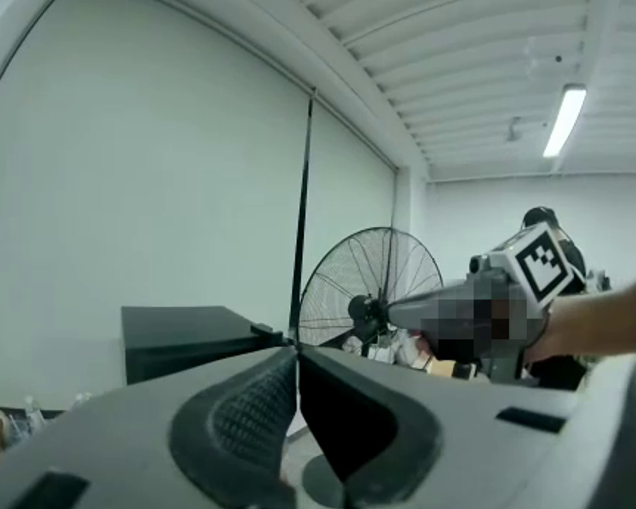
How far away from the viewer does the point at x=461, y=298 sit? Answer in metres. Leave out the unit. 0.205
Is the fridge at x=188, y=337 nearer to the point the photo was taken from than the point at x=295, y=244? Yes.
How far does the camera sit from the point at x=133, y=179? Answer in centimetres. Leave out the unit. 71.5
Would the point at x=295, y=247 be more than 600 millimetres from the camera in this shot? Yes.
